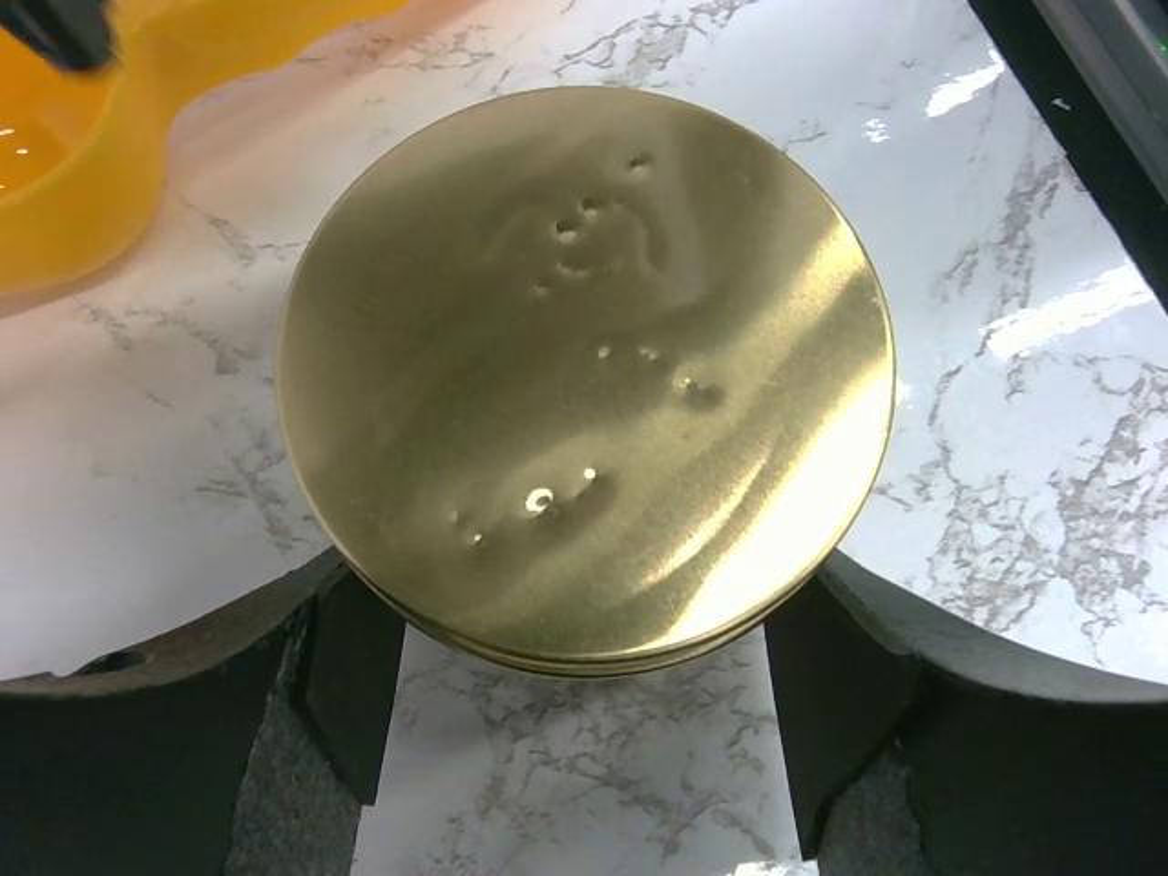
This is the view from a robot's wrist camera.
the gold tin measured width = 8 cm.
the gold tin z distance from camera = 9 cm.
